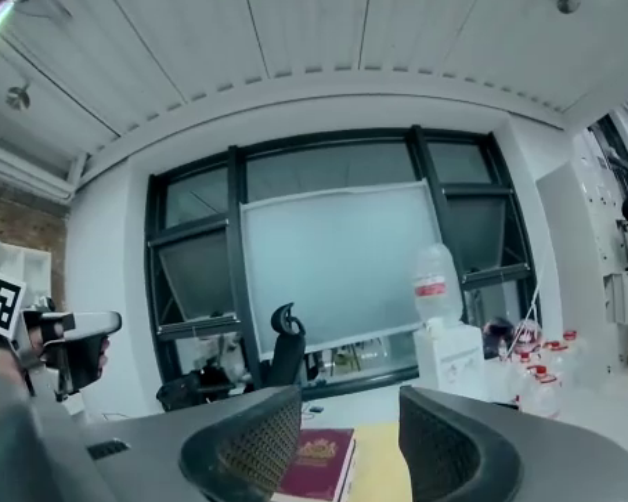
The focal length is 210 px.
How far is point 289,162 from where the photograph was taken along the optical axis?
1954 mm

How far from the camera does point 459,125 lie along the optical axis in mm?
1659

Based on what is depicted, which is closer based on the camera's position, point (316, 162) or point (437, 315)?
point (437, 315)

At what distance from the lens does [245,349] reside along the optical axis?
1.482 m

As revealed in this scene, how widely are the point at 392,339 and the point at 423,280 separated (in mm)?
1007

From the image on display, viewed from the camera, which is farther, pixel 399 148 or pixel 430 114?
pixel 399 148

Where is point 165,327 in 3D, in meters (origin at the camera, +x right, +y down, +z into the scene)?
(-1.295, 0.593, 1.590)

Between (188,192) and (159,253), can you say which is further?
(188,192)

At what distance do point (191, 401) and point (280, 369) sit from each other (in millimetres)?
930

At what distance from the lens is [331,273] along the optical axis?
63.76 inches

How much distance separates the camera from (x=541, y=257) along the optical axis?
3.968 feet

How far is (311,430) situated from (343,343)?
1111 millimetres

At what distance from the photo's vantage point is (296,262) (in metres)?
1.666

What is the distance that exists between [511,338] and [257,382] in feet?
7.059

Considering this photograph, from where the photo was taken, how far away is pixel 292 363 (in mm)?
891

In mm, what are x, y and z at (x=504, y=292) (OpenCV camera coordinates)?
(1967, 374, 1611)

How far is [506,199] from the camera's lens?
1.545 m

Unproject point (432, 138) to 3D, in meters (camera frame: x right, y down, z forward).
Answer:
(1.124, -1.173, 1.812)

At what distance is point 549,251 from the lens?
1120 mm

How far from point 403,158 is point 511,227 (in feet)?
4.189

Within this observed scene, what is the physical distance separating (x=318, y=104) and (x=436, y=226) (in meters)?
1.370
